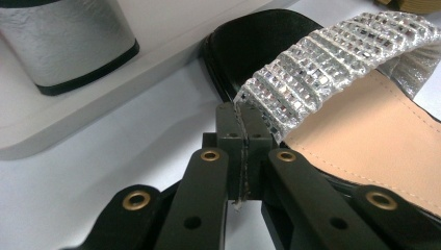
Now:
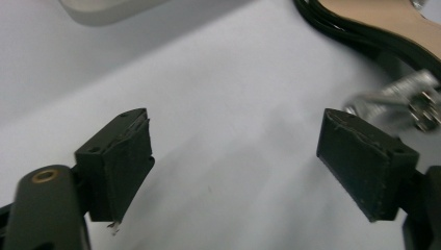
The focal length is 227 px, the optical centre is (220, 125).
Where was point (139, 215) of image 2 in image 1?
out of view
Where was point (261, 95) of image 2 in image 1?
out of view
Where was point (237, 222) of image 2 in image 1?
out of view
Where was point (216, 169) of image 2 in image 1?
out of view
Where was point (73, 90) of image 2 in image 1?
out of view
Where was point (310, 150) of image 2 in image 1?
out of view
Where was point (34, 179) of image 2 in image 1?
on the gripper
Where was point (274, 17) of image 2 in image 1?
hidden
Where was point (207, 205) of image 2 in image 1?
out of view
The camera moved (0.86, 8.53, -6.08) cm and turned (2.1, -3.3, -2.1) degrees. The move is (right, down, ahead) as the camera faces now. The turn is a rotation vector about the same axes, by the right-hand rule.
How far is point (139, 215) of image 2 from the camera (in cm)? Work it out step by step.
Same point in image 1: out of view, so can't triangulate
Depth: about 10.9 cm
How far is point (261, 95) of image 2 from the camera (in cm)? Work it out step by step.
Same point in image 1: out of view, so can't triangulate
Depth: about 14.8 cm
